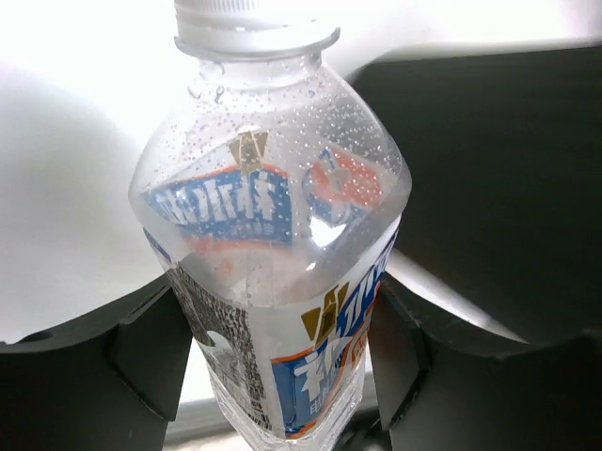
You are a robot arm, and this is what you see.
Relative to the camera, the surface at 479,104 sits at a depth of 0.223 m.
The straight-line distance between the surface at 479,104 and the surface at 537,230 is 0.088 m.
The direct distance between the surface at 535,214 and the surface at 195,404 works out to 0.370 m.
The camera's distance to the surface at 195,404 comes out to 0.397 m.
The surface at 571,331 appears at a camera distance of 0.176 m.
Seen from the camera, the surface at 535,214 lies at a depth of 0.183 m.
